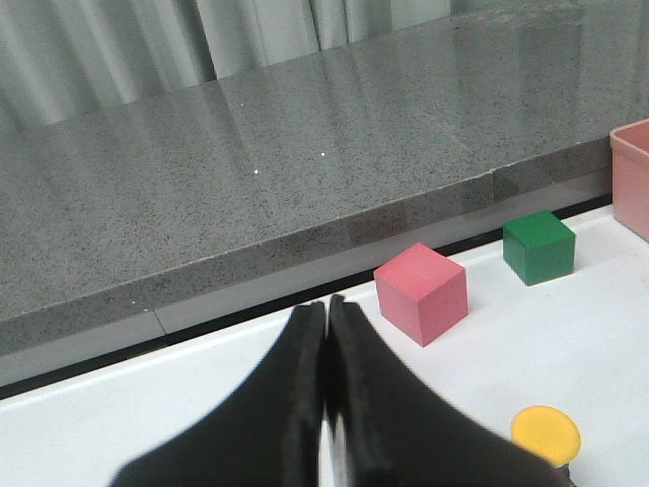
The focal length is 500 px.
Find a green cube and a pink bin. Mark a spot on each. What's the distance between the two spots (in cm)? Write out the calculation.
Green cube: pixel (537, 242), depth: about 46.7 cm
Pink bin: pixel (630, 139), depth: about 50.1 cm
Gap in the image plane: about 14.6 cm
Depth gap = 50.1 - 46.7 = 3.4 cm
Straight-line distance = sqrt(gap in the image plane^2 + depth gap^2) = sqrt(14.6^2 + 3.4^2) = 15.0 cm
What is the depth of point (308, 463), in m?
0.063
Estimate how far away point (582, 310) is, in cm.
45.5
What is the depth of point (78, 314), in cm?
47.5
